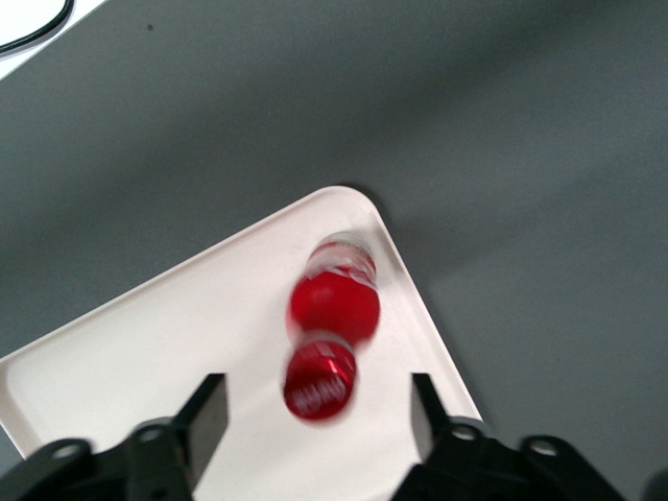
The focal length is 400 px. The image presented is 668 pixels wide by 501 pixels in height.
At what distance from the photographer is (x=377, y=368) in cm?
32.6

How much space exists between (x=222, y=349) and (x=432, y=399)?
0.803 ft

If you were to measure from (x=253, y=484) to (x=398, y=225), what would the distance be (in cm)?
25.7

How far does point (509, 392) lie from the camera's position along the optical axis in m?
0.326

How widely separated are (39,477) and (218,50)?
28.5 centimetres

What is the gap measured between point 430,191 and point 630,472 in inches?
11.37

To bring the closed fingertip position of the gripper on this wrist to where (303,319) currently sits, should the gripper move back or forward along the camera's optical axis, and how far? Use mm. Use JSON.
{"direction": "forward", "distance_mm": 40}

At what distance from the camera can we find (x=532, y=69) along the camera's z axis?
0.286 m

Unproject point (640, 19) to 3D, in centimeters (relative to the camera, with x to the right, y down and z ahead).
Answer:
(21.0, -16.2, 27.8)

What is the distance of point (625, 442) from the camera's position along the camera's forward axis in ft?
1.075

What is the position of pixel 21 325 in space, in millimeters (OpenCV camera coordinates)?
(-266, 62, 334)

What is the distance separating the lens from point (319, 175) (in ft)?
1.000

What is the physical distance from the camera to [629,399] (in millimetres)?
322

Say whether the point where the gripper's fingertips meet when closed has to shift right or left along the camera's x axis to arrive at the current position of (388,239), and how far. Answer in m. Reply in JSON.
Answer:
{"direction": "right", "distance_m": 0.048}

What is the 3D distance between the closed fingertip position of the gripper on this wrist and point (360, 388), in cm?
18.7

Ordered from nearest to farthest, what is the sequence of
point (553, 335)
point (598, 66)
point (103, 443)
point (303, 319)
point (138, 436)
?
point (138, 436), point (303, 319), point (598, 66), point (553, 335), point (103, 443)

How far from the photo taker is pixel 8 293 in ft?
1.083

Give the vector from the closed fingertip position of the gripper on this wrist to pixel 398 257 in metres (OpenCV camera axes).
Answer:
(0.055, -0.049, 0.153)

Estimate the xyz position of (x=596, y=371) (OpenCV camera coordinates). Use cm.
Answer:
(20.7, 9.6, 31.9)

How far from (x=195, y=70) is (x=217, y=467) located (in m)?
0.326

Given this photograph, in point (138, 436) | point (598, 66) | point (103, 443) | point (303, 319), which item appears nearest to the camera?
point (138, 436)

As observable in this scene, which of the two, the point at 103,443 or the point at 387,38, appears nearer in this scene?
the point at 387,38

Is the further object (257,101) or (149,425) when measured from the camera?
(257,101)

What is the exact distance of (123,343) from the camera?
0.332 meters

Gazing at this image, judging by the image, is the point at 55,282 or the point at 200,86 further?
the point at 55,282

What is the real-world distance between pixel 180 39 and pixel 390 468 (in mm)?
380

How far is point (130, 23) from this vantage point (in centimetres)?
29.3
